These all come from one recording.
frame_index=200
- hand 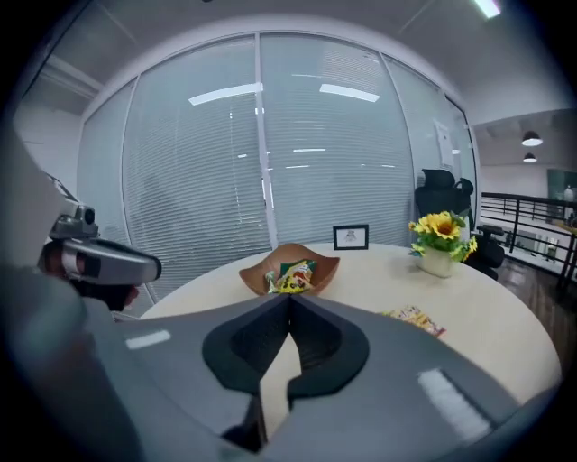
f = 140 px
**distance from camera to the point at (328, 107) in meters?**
0.658

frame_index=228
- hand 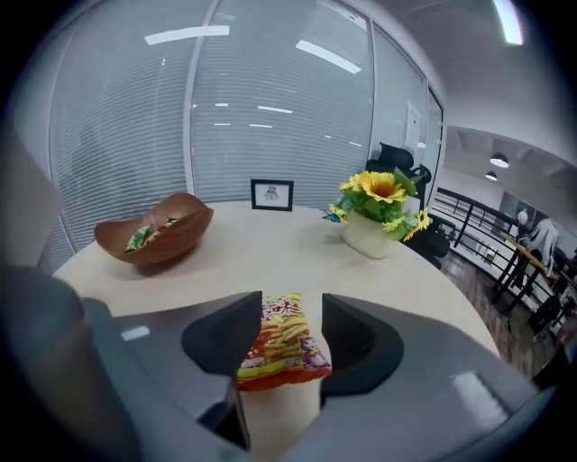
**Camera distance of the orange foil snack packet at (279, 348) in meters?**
0.091

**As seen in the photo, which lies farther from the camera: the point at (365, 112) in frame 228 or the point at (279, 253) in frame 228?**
point at (365, 112) in frame 228

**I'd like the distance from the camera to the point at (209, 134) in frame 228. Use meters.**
0.489

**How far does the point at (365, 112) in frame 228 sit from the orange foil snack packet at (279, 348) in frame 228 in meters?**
1.192

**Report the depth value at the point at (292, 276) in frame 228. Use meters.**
0.210

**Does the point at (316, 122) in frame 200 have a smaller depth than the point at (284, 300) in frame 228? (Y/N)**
N

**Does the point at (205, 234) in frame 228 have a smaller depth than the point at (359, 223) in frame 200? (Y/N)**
Y

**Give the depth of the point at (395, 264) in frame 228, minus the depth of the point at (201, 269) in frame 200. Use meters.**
-0.536

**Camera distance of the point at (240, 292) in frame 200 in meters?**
0.358

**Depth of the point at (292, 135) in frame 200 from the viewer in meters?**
0.678

